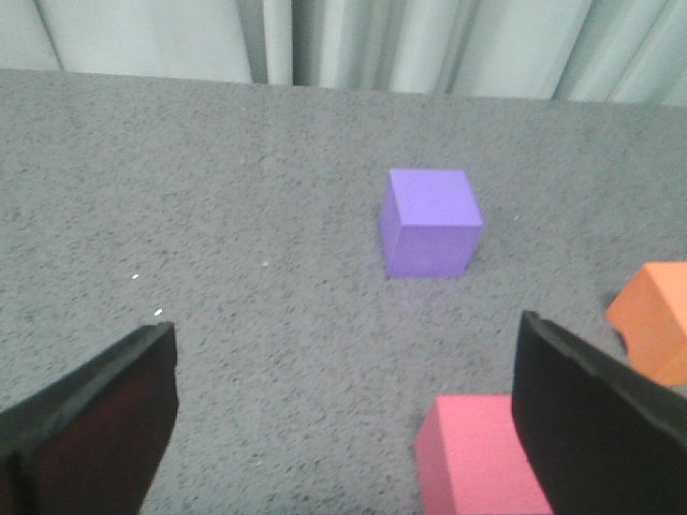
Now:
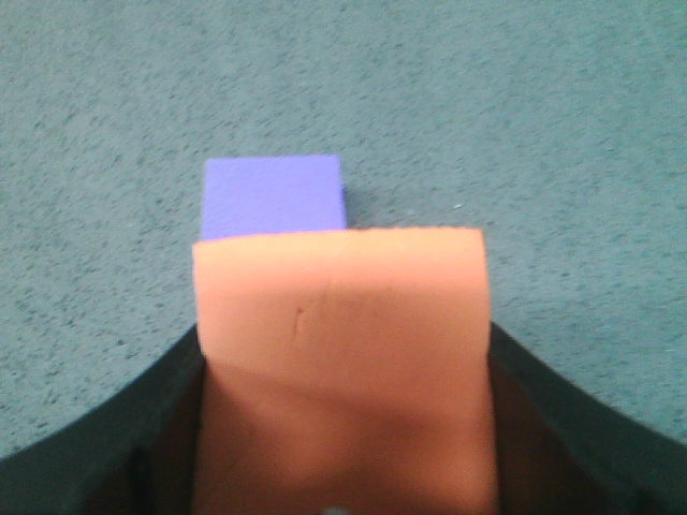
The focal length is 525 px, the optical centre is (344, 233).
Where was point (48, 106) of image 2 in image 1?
[244, 152]
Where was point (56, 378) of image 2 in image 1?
[291, 298]
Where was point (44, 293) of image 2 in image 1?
[270, 254]
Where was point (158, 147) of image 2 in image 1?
[321, 178]
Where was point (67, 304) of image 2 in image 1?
[286, 260]
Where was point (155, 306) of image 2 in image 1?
[342, 263]
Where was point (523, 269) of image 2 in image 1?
[563, 252]
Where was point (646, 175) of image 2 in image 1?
[627, 205]
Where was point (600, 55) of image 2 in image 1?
[586, 140]
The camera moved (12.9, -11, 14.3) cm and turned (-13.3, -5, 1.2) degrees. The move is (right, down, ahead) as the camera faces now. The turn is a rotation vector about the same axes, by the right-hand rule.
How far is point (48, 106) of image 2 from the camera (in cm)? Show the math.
Match in image 1: (244, 152)
Lens distortion: small
Corrected for the turn = (244, 152) rotated by (13.3, 5, -1.2) degrees = (283, 24)
Shift in x = 283 - 48 = 235 px
Pixels from centre = 283 - 344 = -61 px
Depth = (focal length · move right - pixels from centre · move ahead) / shift = (525 · 12.9 - (-61) · 14.3) / 235 = (6772.5 - (-872.3)) / 235 = 7644.8 / 235 = 32.5 cm
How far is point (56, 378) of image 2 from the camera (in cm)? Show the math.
Match in image 1: (291, 298)
Lens distortion: small
Corrected for the turn = (291, 298) rotated by (13.3, 5, -1.2) degrees = (337, 176)
Shift in x = 337 - 56 = 281 px
Pixels from centre = 337 - 344 = -7 px
Depth = (focal length · move right - pixels from centre · move ahead) / shift = (525 · 12.9 - (-7) · 14.3) / 281 = (6772.5 - (-100.1)) / 281 = 6872.6 / 281 = 24.5 cm
